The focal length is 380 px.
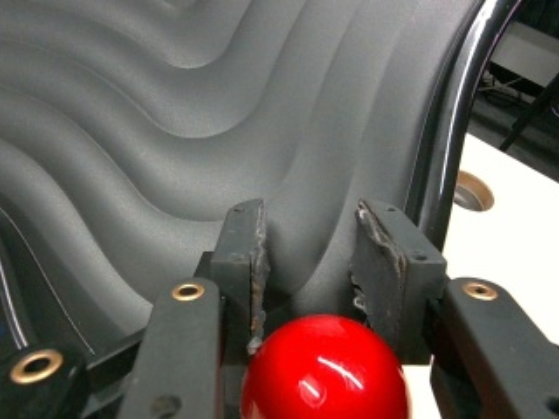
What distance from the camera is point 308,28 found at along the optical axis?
0.170 metres

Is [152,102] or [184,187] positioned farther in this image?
[152,102]

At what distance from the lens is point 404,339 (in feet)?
0.261

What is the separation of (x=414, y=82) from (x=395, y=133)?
20 millimetres

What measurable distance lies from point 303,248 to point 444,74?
0.081 m

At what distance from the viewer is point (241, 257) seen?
0.252 ft

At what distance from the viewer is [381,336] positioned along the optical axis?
0.088m

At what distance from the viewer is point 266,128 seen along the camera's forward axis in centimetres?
17.1

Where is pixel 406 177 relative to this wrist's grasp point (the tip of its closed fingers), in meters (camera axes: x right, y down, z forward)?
(0.038, -0.018, 0.027)

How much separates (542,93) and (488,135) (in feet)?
1.710

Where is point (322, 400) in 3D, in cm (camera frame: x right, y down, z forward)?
(0.8, 3.4, 6.7)

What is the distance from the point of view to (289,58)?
0.567ft

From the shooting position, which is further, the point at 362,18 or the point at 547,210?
the point at 547,210

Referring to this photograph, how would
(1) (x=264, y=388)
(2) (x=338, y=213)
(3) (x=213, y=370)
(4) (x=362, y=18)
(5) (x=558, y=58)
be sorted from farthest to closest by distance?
(5) (x=558, y=58)
(4) (x=362, y=18)
(2) (x=338, y=213)
(1) (x=264, y=388)
(3) (x=213, y=370)

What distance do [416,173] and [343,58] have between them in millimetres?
58

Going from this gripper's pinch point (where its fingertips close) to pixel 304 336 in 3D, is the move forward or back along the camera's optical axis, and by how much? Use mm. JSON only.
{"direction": "back", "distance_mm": 36}

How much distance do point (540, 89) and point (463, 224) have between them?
1647mm

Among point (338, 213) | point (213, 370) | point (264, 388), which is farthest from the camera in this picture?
point (338, 213)

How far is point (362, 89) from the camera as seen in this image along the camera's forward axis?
149 mm

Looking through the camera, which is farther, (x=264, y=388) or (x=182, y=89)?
(x=182, y=89)

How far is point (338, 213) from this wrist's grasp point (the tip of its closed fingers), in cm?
2.7

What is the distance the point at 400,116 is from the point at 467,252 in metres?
0.184

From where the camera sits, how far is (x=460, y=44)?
5.36 inches

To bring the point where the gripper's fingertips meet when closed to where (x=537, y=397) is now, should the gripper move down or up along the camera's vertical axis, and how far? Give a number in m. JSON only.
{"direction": "down", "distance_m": 0.017}

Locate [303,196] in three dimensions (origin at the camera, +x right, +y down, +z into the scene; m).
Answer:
(0.009, -0.005, 0.149)

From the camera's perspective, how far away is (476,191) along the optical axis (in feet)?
1.130

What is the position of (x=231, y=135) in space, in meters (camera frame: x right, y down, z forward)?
(-0.022, -0.035, 0.177)
